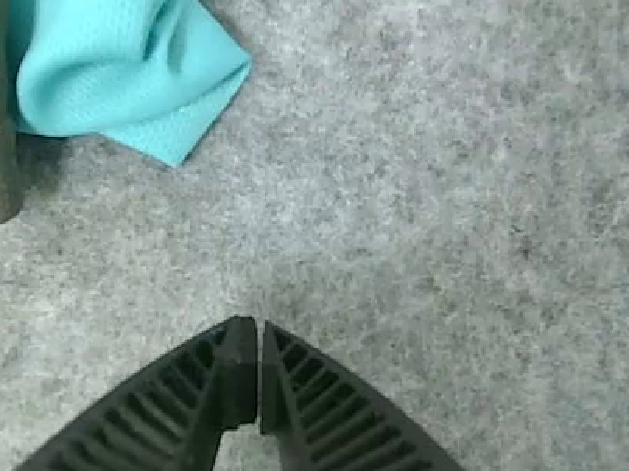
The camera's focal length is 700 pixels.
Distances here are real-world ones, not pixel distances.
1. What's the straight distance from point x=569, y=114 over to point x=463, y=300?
Somewhere around 44 millimeters.
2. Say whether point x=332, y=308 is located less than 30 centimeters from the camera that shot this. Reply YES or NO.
YES
